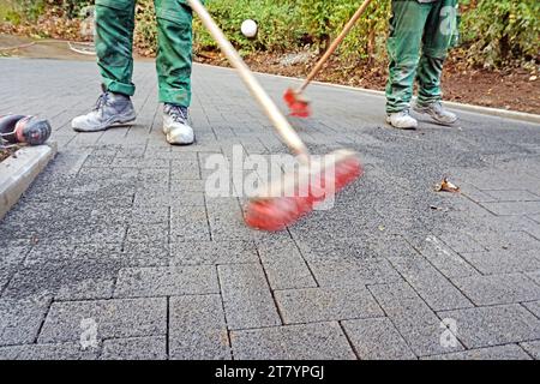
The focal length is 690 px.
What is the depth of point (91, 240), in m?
1.908
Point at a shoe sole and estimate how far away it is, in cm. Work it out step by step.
Pixel: (106, 125)
Endpoints: (73, 130), (136, 119)
Span in the image = √((136 − 73)² + (130 − 119)²) = 64 px
Physical span ≈ 26.5 cm
Distance from the camera = focal length × physical span / span in the image = 690 × 26.5 / 64 = 285.7 cm
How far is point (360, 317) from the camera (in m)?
1.696
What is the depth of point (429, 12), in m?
3.126
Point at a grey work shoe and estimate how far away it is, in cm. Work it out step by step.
Pixel: (106, 114)
Endpoints: (72, 127), (132, 103)
Span in the image = √((132 − 72)² + (127 − 103)²) = 65 px
Physical span ≈ 26.5 cm
Distance from the camera = focal length × physical span / span in the image = 690 × 26.5 / 65 = 281.3 cm
